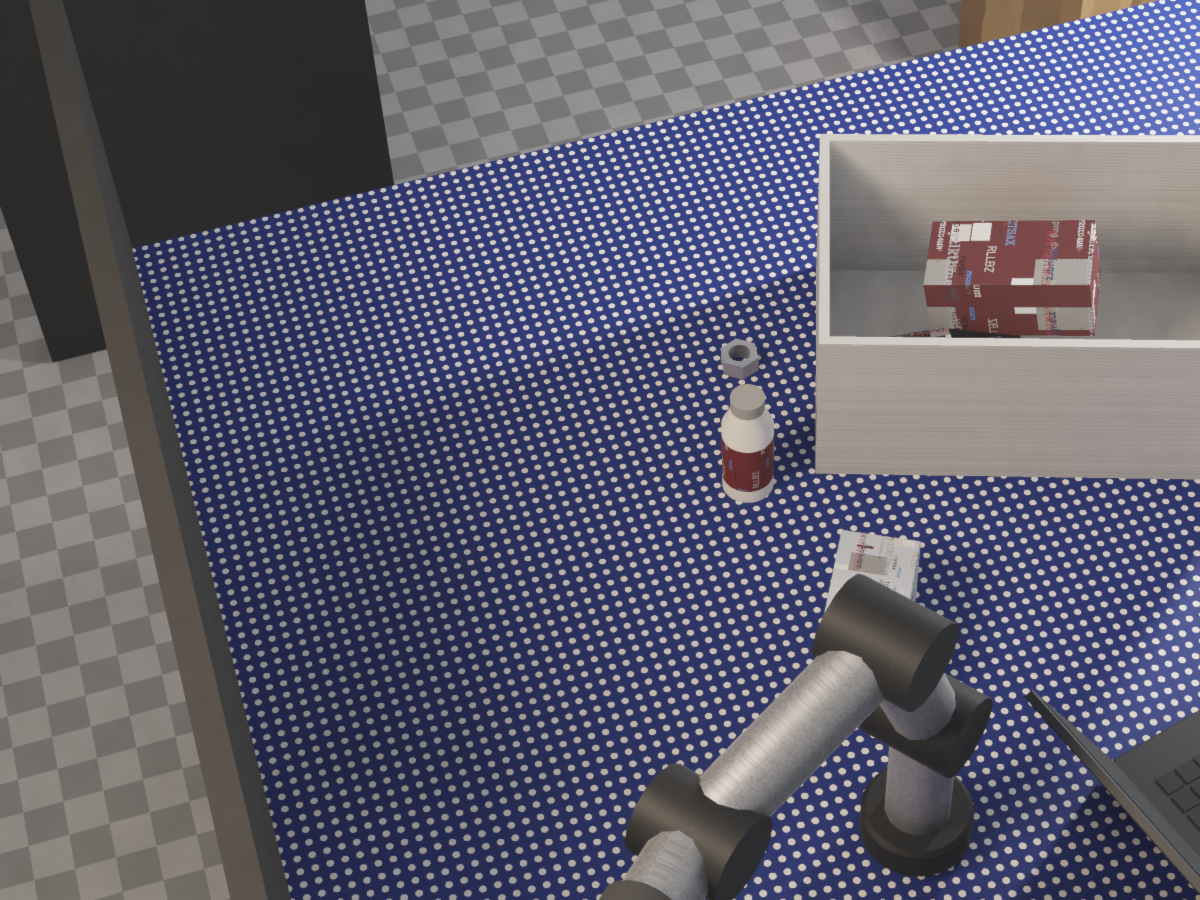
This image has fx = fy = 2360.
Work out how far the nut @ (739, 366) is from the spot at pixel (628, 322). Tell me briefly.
0.13 metres or so.

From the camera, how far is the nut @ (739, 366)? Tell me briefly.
Roughly 2.17 metres.

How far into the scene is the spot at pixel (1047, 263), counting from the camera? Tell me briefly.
2.05 metres, roughly.

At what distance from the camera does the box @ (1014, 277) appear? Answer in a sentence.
That's 2.05 metres.

